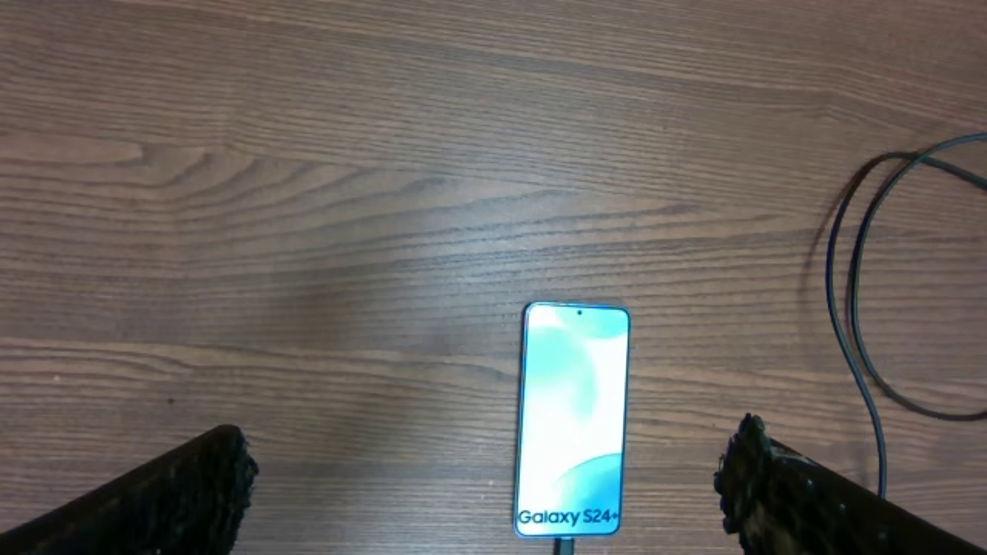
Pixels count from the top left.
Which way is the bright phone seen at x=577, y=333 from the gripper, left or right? right
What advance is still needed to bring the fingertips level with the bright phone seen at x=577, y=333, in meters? 0.222 m
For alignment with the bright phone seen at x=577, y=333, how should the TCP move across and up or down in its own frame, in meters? 0.057 m to the right and 0.113 m down
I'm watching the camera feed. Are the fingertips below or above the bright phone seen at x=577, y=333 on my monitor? below
